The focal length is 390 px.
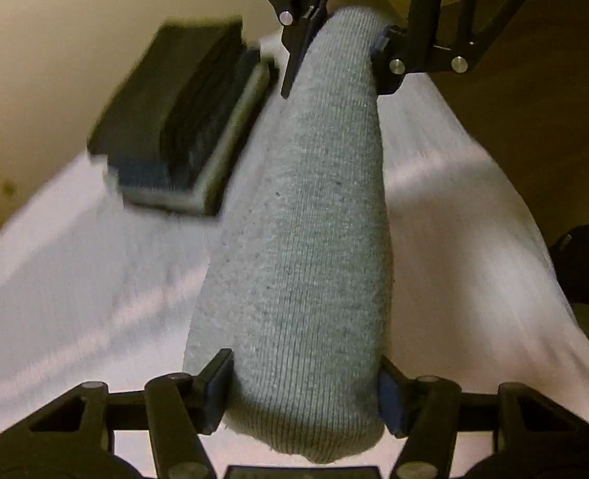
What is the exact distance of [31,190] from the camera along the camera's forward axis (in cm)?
185.5

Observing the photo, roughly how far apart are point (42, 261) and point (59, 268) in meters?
0.10

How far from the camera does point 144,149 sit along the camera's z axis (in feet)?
1.82

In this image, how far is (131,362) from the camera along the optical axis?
580 mm

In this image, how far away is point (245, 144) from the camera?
2.157 feet

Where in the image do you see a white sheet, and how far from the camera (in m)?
(68, 291), 0.728 m

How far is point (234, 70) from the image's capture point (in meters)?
0.62

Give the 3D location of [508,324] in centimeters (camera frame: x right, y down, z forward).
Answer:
(23.5, 8.8, 37.9)

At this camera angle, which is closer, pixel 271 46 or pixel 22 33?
pixel 271 46

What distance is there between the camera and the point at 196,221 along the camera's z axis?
0.64 meters

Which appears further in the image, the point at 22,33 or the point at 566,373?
the point at 22,33

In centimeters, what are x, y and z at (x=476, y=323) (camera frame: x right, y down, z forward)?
(20.2, 8.9, 39.5)

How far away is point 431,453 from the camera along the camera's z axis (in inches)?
2.58

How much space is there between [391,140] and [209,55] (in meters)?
0.33

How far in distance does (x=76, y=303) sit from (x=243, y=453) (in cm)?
48.4

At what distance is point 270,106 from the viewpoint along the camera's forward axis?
0.67 metres

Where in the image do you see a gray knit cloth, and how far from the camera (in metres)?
[309,228], 0.134 metres

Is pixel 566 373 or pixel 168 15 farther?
pixel 168 15

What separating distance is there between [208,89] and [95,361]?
0.50 metres
